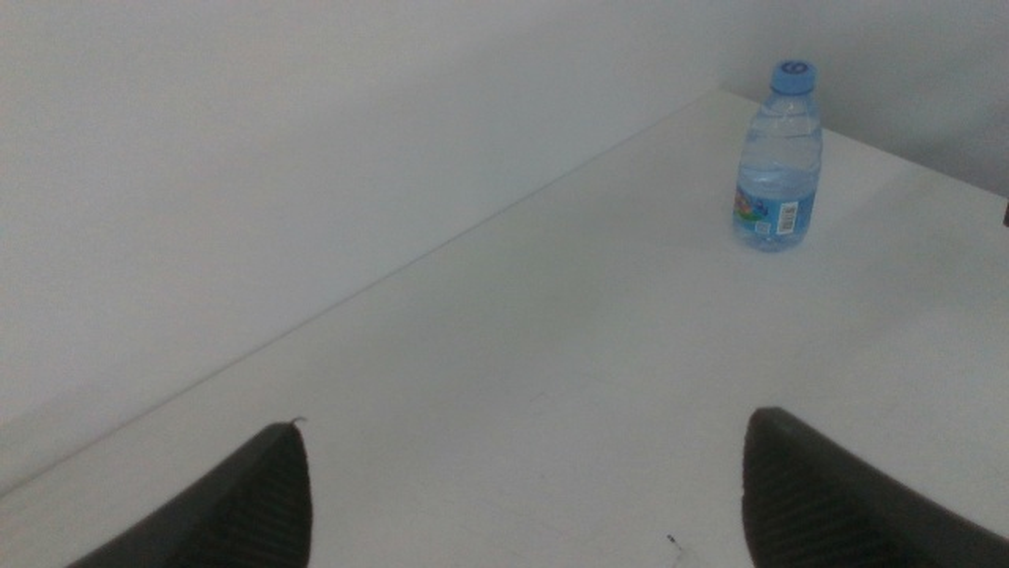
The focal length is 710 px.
Determine whether the bottle at 779,163 is wider than 4 cm. Return JSON.
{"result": true}
What would the bottle at 779,163 measure tip to tip in centimeters? Return JSON.
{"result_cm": 16.0}
